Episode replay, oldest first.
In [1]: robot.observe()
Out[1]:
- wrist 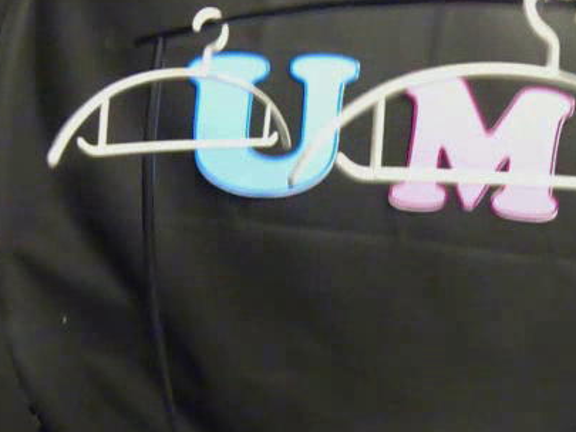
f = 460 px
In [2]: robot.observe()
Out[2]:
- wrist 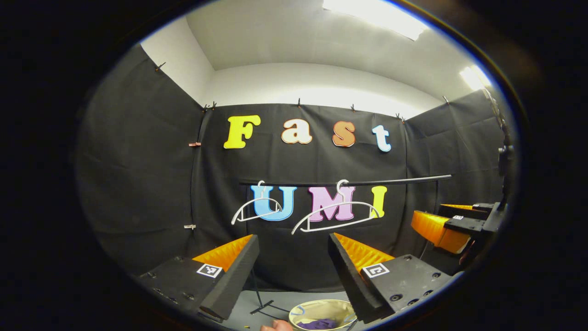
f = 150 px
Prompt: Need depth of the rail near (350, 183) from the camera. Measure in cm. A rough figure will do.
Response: 44cm

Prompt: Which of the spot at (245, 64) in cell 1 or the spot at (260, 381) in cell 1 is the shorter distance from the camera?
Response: The spot at (245, 64) in cell 1

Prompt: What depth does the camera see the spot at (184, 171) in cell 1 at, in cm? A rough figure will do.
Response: 84cm

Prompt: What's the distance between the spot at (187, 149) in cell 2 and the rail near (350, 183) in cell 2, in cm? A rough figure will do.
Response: 110cm

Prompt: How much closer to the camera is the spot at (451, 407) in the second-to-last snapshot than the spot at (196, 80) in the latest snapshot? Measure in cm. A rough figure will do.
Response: 36cm

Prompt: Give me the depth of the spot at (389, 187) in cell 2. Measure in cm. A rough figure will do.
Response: 87cm

